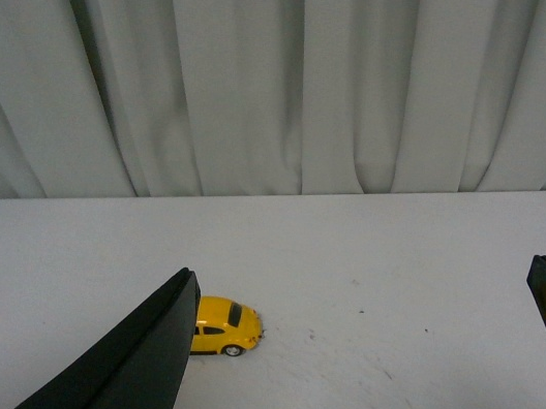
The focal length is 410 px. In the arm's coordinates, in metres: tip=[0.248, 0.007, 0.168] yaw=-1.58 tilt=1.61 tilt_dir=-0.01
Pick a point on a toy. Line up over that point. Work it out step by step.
Toy: at (228, 327)
Spot straight below the gripper: below the image
Gap right in the image ≈ -0.082 m
Gap up in the image ≈ 0.165 m
Image right, in the arm's axes = (cos(yaw), sin(yaw)) = (cos(-1.58), sin(-1.58)) = (-0.009, -1.000)
Image up, in the arm's axes = (-sin(yaw), cos(yaw)) = (1.000, -0.009)
Move = gap right × image right + gap up × image up = -0.082 × (-0.009, -1.000) + 0.165 × (1.000, -0.009) = (0.166, 0.081) m
New position = tip + move = (0.248, 0.007) + (0.166, 0.081) = (0.414, 0.088) m
Length of the move = √(0.166² + 0.081²) = 0.185 m
Lined up before moving (within 0.02 m)? 0.185 ≥ 0.02, so no
